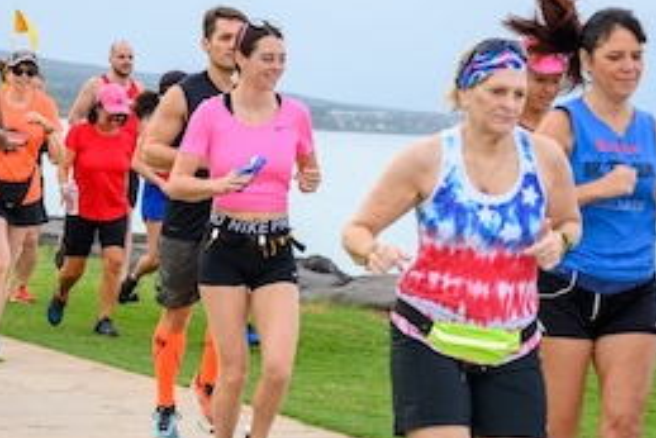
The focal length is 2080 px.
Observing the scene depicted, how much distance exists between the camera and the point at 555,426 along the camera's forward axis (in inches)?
328

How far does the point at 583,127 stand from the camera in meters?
8.13

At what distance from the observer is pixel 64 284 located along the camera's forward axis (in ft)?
57.1

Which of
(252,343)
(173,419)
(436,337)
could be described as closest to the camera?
(436,337)

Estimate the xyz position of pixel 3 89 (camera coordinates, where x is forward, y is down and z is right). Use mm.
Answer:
(17216, -1078, -2707)

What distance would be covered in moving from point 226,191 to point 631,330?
2.21 metres

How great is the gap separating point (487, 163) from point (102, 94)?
10.5 metres

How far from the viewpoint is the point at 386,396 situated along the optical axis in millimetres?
13802

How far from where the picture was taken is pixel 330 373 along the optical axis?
15018 mm

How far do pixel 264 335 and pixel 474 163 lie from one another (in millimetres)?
2742

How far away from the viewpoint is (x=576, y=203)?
24.0ft

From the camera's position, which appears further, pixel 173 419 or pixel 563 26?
pixel 173 419

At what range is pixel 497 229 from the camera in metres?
6.97

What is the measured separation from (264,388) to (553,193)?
280 centimetres

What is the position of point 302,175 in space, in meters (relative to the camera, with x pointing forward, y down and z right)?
(9.93, -0.21, -0.12)

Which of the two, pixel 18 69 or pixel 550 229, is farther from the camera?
pixel 18 69

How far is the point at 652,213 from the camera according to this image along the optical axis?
8.17 metres

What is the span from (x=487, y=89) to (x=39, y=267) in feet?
57.0

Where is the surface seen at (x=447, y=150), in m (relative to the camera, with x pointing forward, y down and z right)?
(7.08, -0.23, 0.40)

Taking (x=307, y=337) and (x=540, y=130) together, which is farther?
(x=307, y=337)

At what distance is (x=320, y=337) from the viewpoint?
17.1m

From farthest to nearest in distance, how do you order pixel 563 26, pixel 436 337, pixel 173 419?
pixel 173 419 → pixel 563 26 → pixel 436 337

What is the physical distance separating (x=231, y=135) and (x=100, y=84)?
25.7ft
